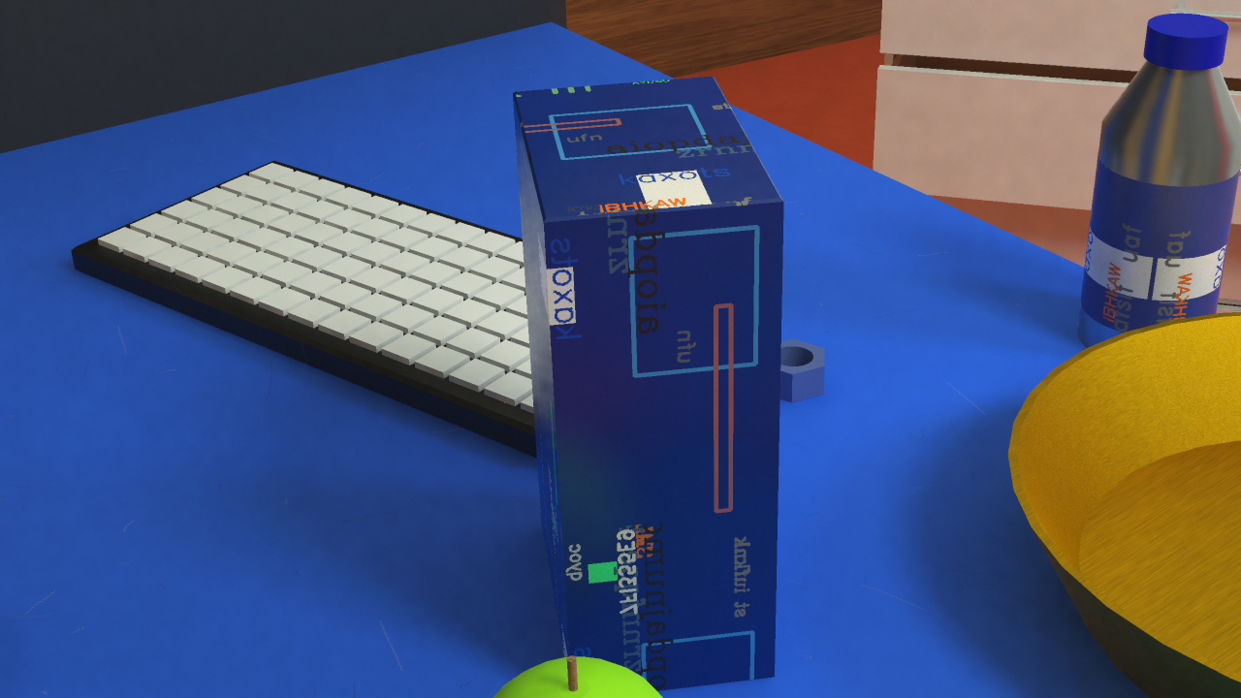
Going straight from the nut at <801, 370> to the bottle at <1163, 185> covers 15.9 centimeters.
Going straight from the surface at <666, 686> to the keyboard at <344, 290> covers 28.6 centimeters.
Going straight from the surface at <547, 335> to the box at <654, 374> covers 3.2 centimeters.
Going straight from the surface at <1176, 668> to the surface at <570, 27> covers 281.8 centimeters.
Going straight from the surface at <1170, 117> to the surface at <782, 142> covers 30.0 centimeters.
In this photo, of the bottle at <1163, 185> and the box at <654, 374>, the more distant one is the bottle.
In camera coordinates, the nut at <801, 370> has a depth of 66.1 centimeters.
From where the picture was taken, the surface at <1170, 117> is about 63.4 centimeters away.
